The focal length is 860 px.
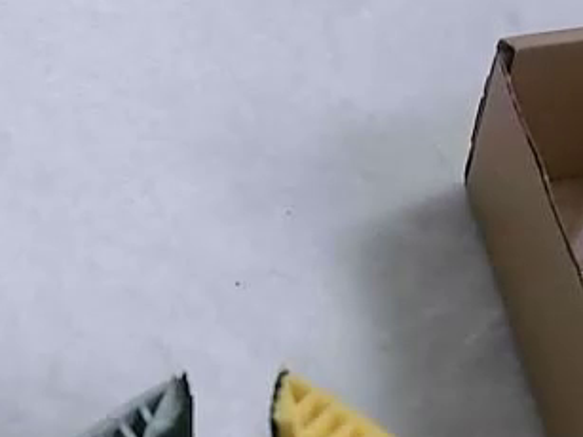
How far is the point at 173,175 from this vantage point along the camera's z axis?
0.762 ft

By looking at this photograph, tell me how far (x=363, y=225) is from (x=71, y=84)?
0.317 ft

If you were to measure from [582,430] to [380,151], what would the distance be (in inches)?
3.73

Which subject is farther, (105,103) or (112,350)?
(105,103)

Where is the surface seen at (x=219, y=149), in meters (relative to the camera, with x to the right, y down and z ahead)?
(-0.020, -0.019, 0.238)

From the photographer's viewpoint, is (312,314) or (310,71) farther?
(310,71)

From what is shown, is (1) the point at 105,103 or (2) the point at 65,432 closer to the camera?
(2) the point at 65,432

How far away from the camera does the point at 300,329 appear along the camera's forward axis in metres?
0.21

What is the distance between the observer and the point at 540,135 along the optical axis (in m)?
0.21

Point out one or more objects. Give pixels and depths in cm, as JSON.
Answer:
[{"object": "box", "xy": [549, 301], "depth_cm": 18.1}]

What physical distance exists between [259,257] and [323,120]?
4.9 centimetres

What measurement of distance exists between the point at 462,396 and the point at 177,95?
11.6cm

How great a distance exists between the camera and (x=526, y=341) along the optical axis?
0.20 metres

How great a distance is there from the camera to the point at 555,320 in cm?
18.0

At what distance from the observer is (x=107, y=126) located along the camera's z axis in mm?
242

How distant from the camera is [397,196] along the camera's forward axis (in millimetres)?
229

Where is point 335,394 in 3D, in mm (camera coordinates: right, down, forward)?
(10, 40, 194)

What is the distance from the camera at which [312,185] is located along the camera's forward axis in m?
0.23
